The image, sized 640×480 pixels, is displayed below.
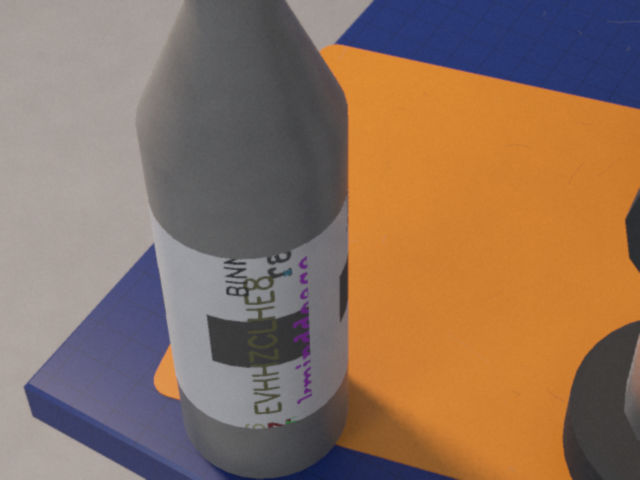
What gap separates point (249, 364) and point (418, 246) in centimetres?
17.6

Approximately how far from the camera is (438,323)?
66.9cm

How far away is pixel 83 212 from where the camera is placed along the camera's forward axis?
169.7cm

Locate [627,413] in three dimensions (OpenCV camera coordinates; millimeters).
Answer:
(130, 73, 589)

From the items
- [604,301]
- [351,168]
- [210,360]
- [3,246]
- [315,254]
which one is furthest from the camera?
[3,246]

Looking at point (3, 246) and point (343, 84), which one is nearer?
point (343, 84)

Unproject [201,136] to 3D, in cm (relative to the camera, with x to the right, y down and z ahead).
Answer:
(-4.0, -3.5, 46.7)

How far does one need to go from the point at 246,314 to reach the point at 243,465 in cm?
10.9

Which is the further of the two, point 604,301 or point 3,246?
point 3,246

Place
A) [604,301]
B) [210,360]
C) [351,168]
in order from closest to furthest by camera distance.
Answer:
[210,360]
[604,301]
[351,168]

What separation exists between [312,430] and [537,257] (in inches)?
6.47

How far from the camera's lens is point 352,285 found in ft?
2.246

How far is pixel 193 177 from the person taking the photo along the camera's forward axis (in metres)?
0.474

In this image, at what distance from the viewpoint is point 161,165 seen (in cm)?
48.1

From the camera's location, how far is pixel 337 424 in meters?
0.616

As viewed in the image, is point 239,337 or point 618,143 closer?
point 239,337

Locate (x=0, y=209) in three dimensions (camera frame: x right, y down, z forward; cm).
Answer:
(-39.0, -3.7, 170.3)

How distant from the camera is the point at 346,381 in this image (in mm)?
610

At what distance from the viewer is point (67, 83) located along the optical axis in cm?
184.8

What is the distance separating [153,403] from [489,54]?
0.293 meters

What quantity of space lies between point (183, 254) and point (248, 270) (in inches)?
0.99

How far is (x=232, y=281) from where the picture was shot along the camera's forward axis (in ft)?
1.675
